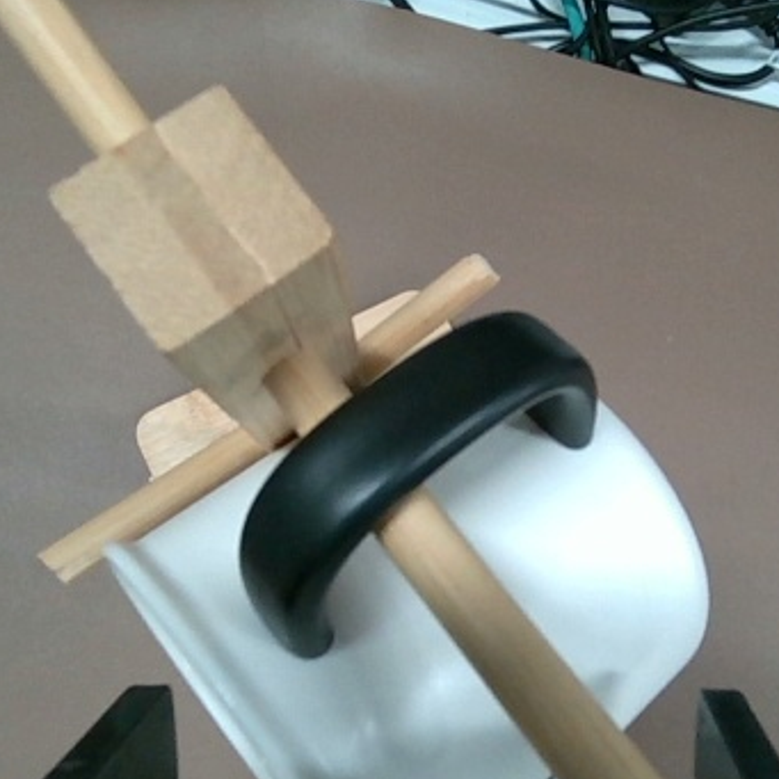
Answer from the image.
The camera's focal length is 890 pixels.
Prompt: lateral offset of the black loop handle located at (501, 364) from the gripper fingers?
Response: right: 1.2 centimetres

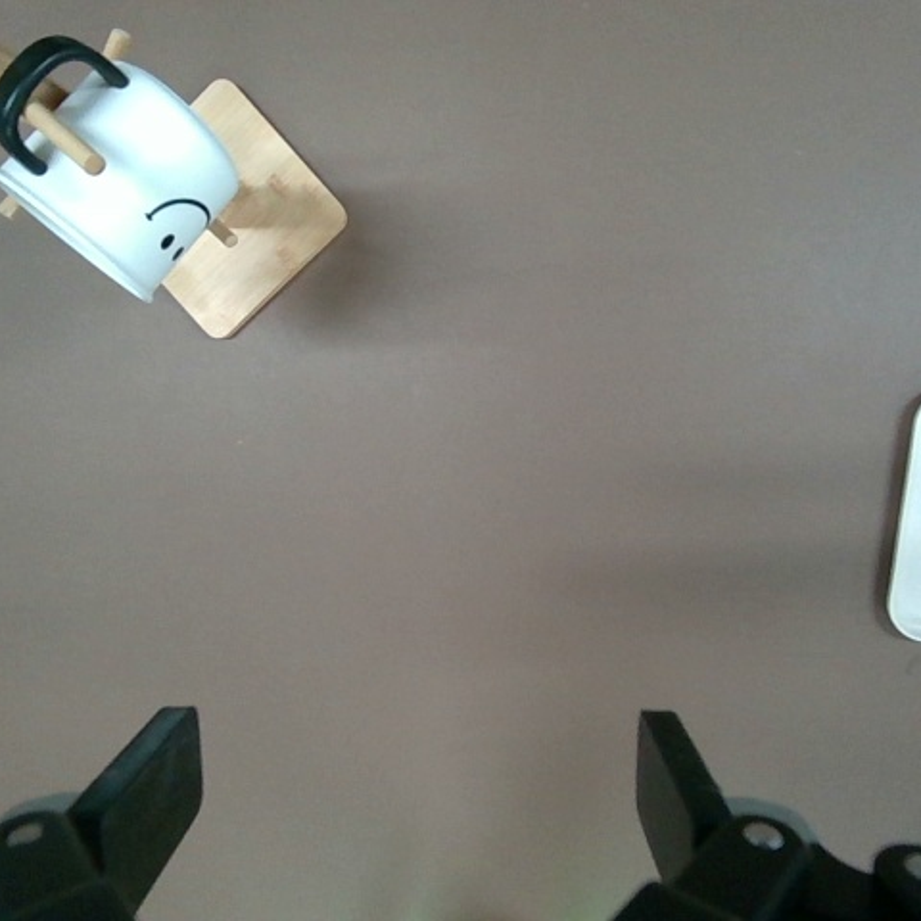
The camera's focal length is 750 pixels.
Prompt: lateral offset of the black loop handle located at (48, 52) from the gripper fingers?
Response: left: 17.2 centimetres

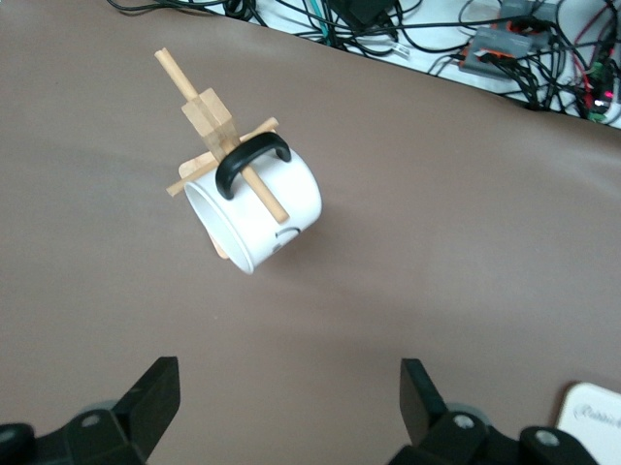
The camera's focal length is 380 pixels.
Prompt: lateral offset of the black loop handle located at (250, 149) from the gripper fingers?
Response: left: 3.4 centimetres

